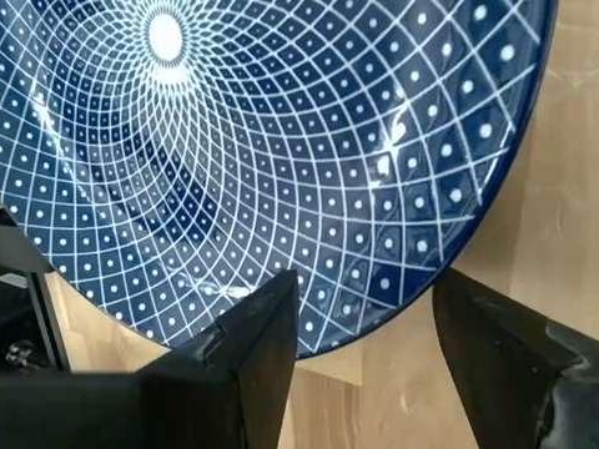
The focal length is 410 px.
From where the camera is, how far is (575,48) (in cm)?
8.8

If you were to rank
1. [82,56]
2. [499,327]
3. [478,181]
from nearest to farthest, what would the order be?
[499,327] → [478,181] → [82,56]

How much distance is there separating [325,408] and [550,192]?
0.386ft

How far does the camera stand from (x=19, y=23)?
0.512 feet

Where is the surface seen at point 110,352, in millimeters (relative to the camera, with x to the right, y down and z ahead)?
(-103, 70, 226)

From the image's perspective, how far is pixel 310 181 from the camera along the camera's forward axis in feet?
0.413

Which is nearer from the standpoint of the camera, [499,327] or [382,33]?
[499,327]

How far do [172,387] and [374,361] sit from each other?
4.55 inches

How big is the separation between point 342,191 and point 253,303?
0.050 metres

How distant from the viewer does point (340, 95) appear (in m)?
0.114

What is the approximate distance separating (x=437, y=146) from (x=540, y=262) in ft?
0.147

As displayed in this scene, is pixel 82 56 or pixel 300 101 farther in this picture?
pixel 82 56

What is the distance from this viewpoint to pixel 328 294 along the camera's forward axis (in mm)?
124

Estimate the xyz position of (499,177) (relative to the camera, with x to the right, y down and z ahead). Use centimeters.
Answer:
(4.5, -1.0, 8.7)

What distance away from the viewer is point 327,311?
0.406 ft

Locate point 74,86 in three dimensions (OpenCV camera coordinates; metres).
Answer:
(-0.086, -0.053, 0.160)

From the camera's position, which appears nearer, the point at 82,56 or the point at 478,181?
the point at 478,181

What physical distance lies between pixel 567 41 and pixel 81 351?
0.267m

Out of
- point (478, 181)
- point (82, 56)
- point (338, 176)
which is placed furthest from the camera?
point (82, 56)

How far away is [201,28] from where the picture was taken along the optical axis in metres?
0.131

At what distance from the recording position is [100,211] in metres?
0.168

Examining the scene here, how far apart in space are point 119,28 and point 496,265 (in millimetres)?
148

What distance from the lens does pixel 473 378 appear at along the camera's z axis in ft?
0.262
